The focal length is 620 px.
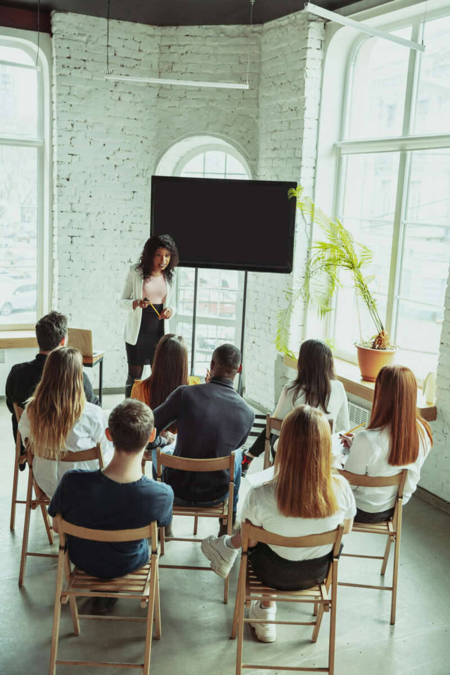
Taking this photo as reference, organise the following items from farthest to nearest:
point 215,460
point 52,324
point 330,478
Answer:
point 52,324 → point 215,460 → point 330,478

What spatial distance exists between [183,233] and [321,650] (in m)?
3.21

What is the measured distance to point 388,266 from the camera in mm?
5082

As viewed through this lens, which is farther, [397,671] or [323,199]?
[323,199]

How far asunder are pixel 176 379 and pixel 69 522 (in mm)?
1272

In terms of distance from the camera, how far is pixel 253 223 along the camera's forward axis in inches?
190

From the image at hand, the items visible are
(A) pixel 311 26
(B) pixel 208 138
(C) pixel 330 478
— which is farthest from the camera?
(B) pixel 208 138

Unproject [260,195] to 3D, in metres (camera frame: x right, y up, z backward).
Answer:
(0.28, 1.10, -4.79)

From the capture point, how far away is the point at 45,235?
20.5ft

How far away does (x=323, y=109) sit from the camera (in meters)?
5.43

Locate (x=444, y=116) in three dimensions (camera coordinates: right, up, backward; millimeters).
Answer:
(1616, 1625, -4547)

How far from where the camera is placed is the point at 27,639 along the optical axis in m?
2.71

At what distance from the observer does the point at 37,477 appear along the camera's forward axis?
312 cm

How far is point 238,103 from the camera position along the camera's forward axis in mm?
5965

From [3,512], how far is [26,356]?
8.27 feet

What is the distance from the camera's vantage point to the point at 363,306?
543 centimetres

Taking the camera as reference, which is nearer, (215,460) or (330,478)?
(330,478)

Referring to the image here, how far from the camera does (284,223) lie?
4.79 m

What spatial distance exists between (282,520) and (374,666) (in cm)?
90

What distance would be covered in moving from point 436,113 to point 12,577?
4.20m

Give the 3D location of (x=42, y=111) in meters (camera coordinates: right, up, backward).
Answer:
(-1.79, 2.22, -6.06)

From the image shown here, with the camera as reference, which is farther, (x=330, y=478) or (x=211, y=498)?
(x=211, y=498)

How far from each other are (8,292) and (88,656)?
173 inches
